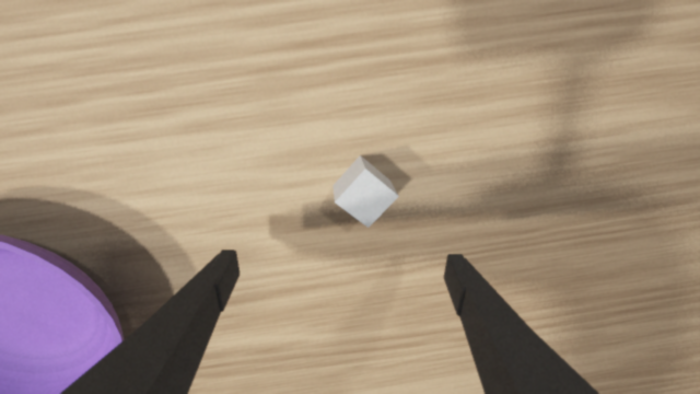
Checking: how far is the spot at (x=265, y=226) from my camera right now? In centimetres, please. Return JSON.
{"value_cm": 17.6}

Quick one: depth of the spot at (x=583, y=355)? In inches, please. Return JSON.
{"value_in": 9.4}

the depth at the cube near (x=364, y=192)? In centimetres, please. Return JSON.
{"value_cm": 15.1}

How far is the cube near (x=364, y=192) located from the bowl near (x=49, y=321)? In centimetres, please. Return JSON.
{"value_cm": 18.7}

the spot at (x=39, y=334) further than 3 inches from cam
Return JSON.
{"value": true}

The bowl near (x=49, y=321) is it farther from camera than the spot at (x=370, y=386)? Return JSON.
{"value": false}

